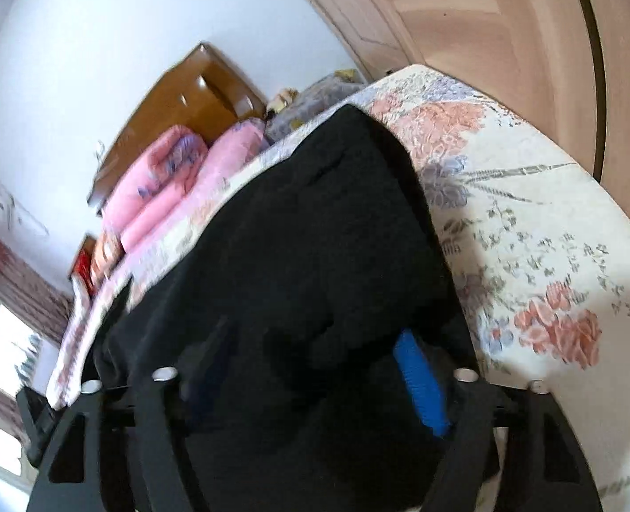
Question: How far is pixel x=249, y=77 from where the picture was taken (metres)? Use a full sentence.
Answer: Seen from the camera, pixel x=249, y=77 lies at a depth of 1.354 metres.

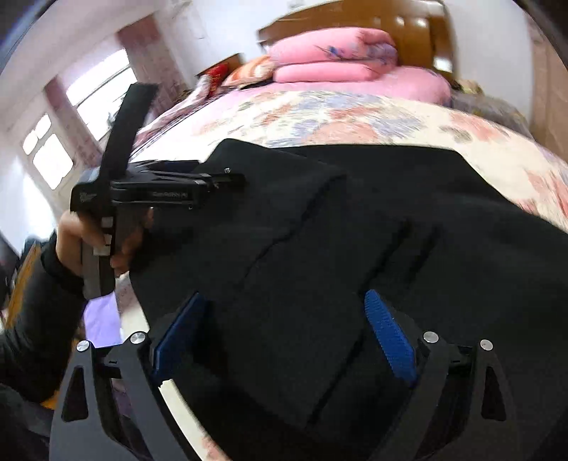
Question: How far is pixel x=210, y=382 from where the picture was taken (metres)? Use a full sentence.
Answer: Seen from the camera, pixel x=210, y=382 lies at a depth of 0.102 metres.

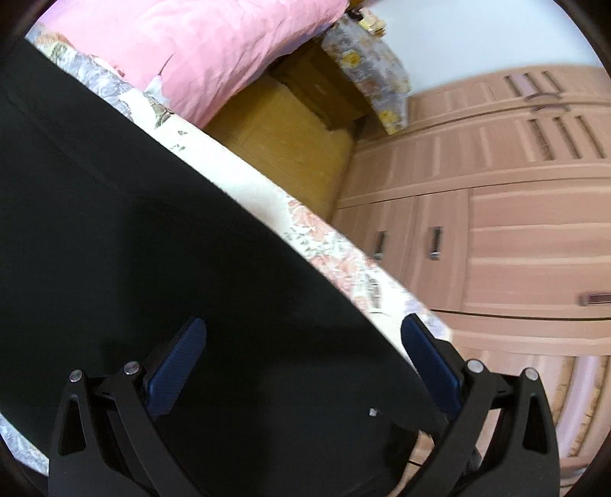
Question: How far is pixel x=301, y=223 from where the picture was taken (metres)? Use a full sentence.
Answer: Seen from the camera, pixel x=301, y=223 lies at a depth of 0.174 metres.

